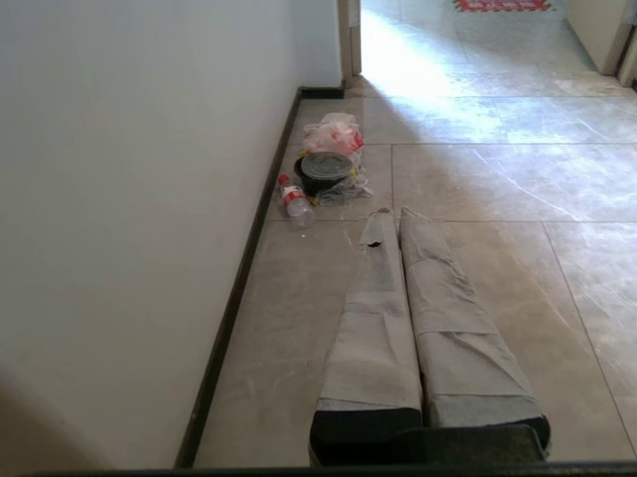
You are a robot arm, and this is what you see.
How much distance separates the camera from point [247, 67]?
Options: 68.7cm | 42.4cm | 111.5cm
111.5cm
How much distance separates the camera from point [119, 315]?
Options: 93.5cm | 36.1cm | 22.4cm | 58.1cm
58.1cm
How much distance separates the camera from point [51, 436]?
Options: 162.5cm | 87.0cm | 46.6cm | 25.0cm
46.6cm
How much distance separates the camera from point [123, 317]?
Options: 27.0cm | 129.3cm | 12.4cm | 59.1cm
59.1cm
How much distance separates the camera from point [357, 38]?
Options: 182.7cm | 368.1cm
182.7cm
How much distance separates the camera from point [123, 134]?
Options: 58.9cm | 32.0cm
58.9cm
